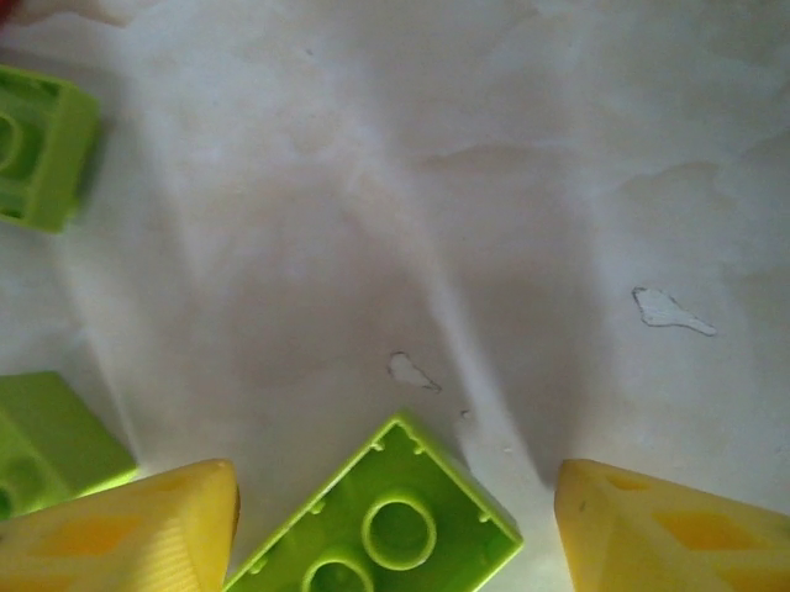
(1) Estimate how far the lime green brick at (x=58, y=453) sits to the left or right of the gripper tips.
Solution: Left: 64 mm
